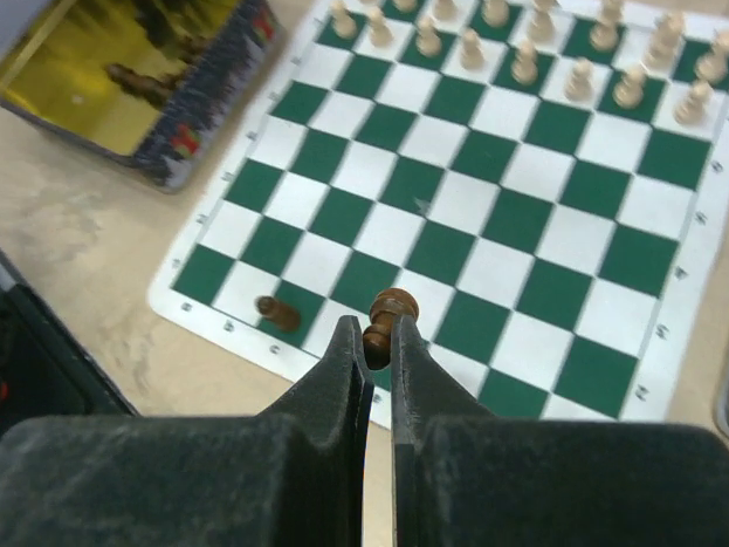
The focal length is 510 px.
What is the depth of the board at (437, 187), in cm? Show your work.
Real span ~ 33.7 cm
Endpoints: (226, 152), (720, 234)
Apparent span = sqrt((720 - 226)**2 + (234 - 152)**2) = 501 px
Depth = focal length * real span / apparent span = 510 * 33.7 / 501 = 34.3 cm
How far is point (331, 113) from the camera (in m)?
0.378
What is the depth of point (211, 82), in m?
0.365
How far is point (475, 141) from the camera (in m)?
0.346
